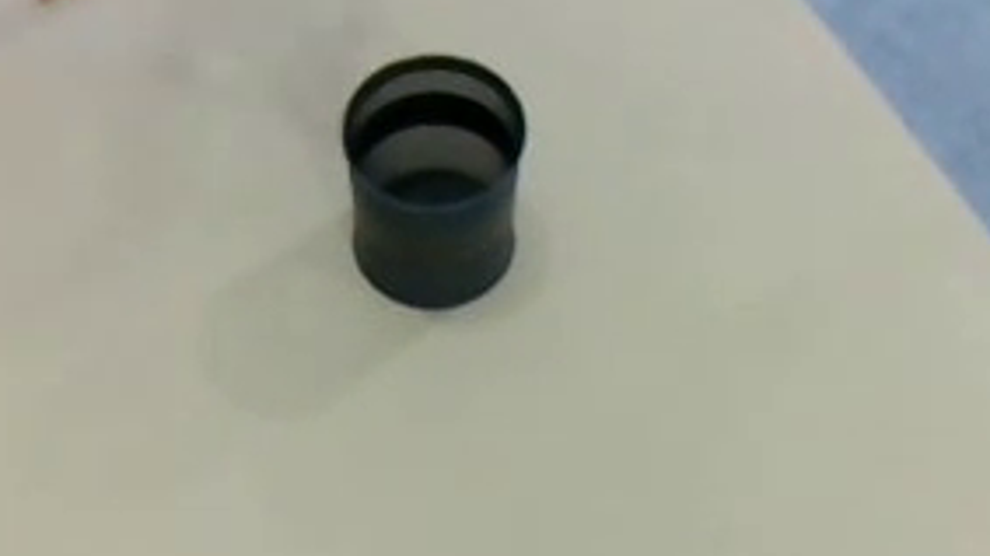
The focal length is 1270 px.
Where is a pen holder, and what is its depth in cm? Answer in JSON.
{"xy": [435, 124], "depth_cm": 59.3}
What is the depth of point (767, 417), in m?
0.606
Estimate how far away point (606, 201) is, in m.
0.650
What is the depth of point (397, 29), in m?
0.690
